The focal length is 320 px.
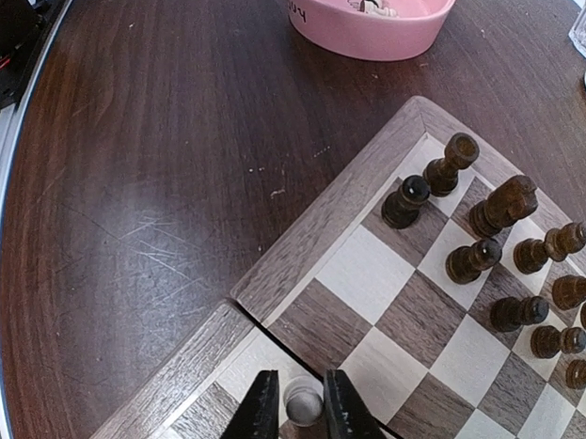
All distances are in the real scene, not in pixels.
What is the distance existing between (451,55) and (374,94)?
0.086m

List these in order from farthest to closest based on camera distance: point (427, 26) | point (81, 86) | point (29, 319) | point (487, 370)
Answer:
point (81, 86)
point (427, 26)
point (29, 319)
point (487, 370)

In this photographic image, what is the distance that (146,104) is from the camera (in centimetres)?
19.0

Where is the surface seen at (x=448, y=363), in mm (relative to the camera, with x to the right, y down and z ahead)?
(63, 59, 111)

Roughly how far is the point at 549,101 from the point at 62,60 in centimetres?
43.1

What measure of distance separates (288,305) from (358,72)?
0.517 ft

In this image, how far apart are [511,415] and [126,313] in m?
0.192

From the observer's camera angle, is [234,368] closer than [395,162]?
Yes

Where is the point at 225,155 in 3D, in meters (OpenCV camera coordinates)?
(-0.038, -0.036, 0.174)

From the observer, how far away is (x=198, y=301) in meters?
0.147

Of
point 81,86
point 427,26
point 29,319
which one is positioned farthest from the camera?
point 81,86

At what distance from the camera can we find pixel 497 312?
114 mm

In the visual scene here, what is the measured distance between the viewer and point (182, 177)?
17.0 cm

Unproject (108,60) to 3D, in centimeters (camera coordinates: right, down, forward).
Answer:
(-15.2, -13.0, 21.0)

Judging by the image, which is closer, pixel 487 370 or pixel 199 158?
pixel 487 370

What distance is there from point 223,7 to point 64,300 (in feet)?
0.820

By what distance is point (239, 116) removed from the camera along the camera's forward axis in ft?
0.602

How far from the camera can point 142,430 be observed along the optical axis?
104mm

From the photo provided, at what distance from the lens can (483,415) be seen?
10.2cm

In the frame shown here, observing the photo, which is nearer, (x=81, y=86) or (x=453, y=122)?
(x=453, y=122)

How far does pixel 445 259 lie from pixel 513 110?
0.149 meters

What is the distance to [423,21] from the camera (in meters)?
0.165

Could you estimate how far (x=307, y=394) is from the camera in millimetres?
87
